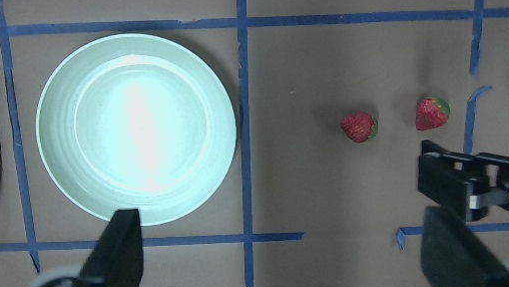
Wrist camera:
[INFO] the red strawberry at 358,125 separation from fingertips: 31.9cm.
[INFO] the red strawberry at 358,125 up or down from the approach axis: Down.
